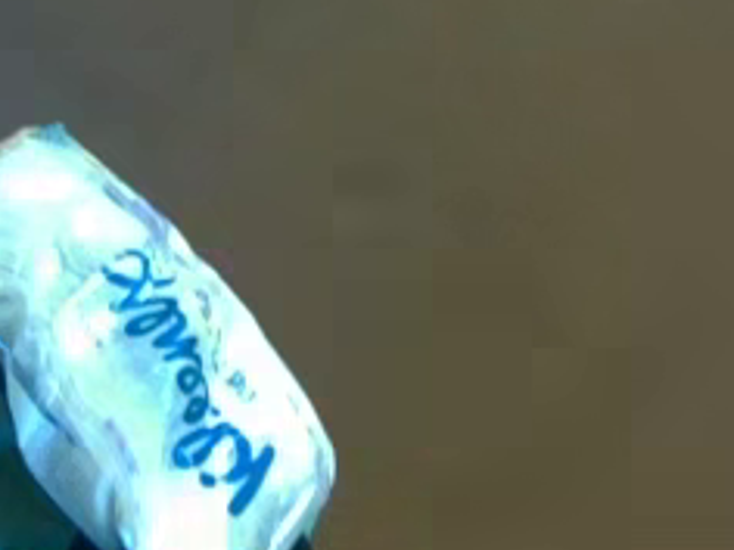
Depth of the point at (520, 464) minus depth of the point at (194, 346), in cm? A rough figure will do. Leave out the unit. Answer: 21
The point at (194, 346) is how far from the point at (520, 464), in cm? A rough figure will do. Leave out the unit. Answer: 22
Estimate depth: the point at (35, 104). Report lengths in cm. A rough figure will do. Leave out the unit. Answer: 22
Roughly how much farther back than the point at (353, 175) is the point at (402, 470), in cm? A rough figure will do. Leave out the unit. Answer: 5
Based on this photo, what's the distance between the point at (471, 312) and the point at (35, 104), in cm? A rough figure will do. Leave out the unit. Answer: 12
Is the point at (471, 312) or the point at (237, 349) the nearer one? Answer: point at (237, 349)
